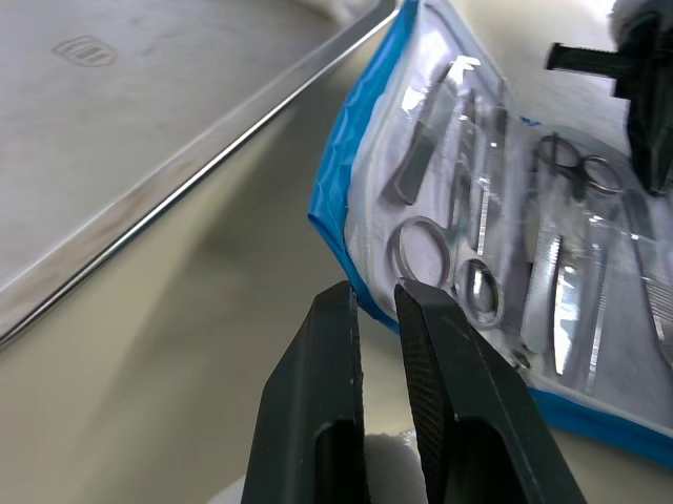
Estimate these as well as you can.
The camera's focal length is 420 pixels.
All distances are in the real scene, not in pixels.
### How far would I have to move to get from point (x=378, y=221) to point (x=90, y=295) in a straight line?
8.2 centimeters

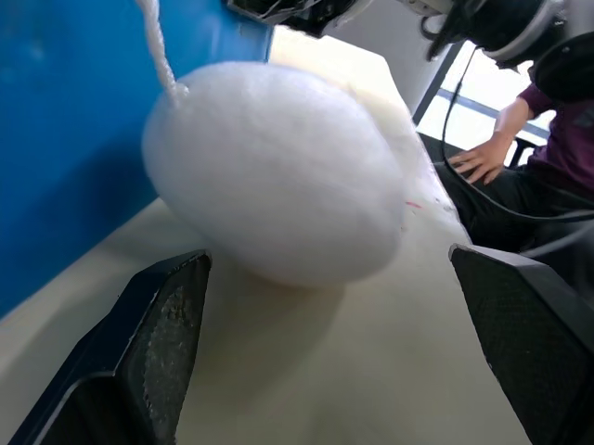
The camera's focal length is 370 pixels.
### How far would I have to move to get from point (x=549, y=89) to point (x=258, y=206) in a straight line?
28.0 centimeters

